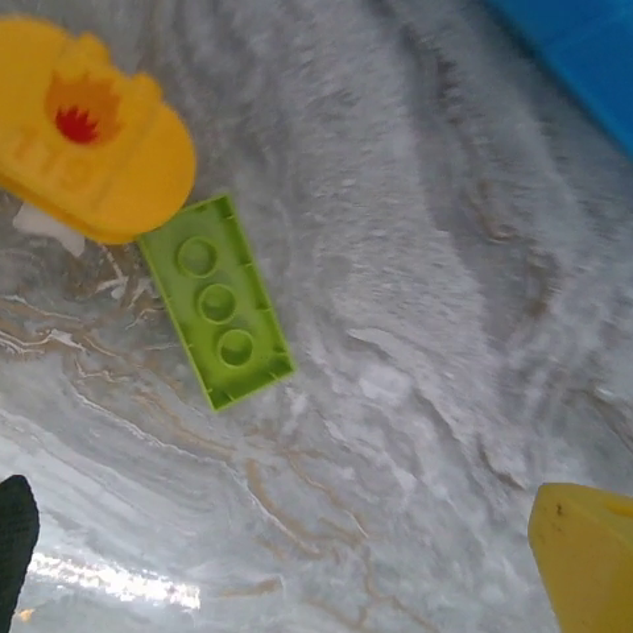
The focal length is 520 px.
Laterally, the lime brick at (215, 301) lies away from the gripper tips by 0.020 metres to the left.
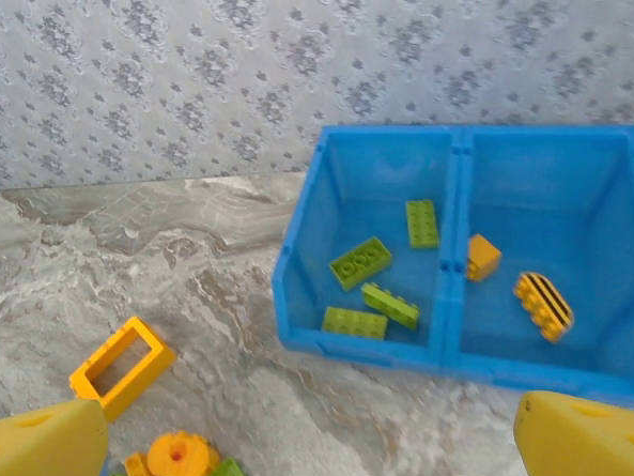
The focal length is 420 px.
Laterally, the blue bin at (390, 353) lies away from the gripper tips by 0.075 metres to the right.
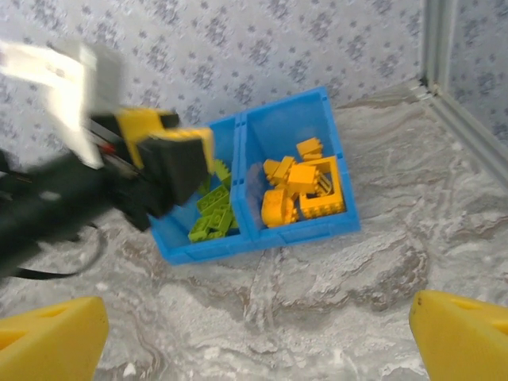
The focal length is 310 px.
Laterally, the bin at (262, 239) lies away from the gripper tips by 0.011 metres to the right.
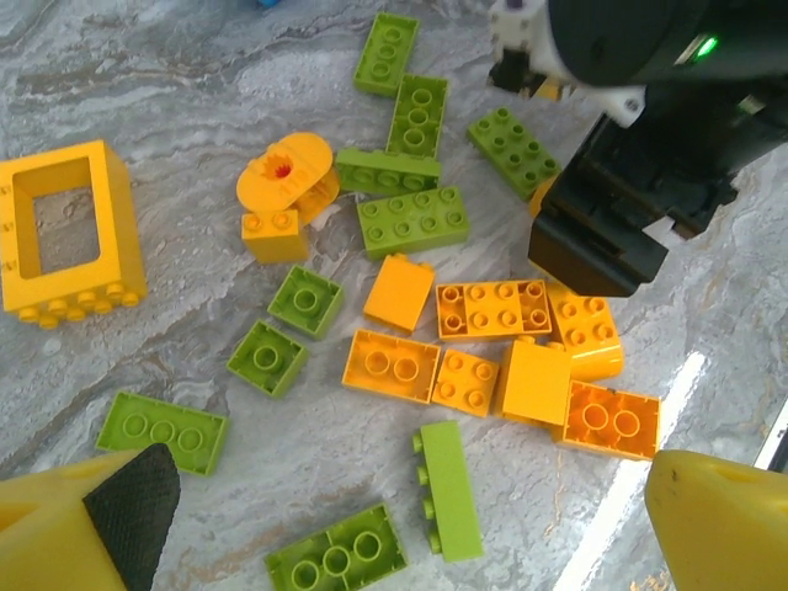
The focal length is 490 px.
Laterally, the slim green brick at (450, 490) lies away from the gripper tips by 0.022 metres to the right.
